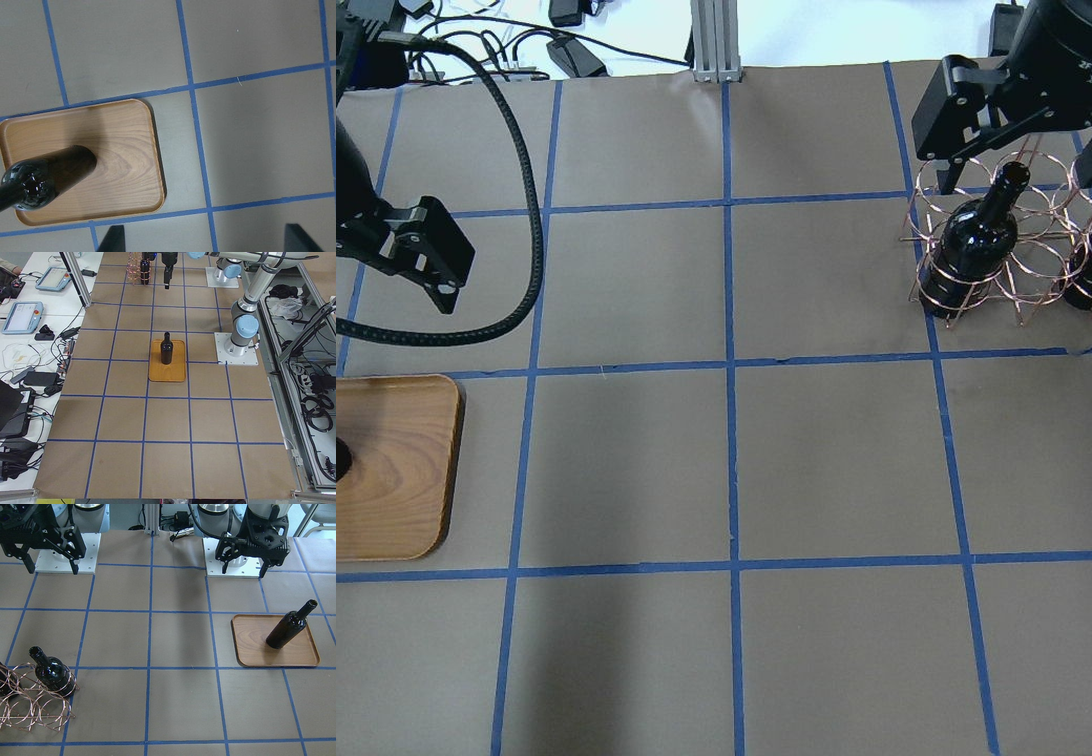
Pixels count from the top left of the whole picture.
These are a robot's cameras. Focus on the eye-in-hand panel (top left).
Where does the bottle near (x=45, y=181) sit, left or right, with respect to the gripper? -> left
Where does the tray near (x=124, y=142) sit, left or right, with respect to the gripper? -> left
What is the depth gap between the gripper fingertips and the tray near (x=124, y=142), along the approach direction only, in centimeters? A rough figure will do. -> 35 centimeters
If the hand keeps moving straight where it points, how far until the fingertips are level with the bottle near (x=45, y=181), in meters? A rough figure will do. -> 0.19 meters
